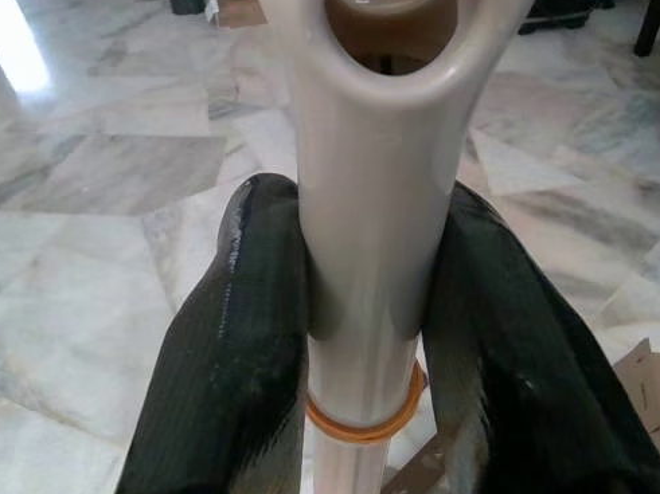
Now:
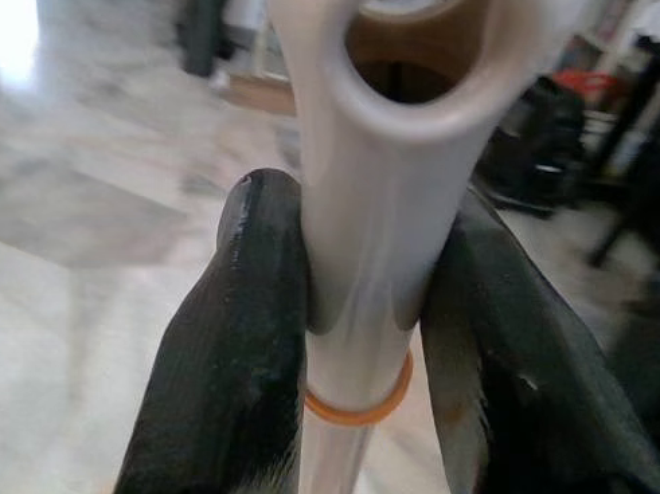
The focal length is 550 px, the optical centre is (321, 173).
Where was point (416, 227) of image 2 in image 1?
moved
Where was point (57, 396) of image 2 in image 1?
[161, 319]
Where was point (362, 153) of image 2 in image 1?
moved
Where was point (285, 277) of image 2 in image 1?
on the gripper
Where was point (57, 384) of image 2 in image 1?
[158, 310]
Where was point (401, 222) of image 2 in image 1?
moved
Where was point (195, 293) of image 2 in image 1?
on the gripper
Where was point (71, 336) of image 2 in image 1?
[156, 269]
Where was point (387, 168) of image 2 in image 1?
moved
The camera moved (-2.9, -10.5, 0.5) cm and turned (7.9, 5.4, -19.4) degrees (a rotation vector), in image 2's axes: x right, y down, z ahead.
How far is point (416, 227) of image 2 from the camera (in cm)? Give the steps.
In image 1: it moved, so can't triangulate
Depth ≈ 6.9 cm
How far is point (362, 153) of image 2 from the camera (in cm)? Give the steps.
In image 1: it moved, so can't triangulate
Depth ≈ 6.2 cm
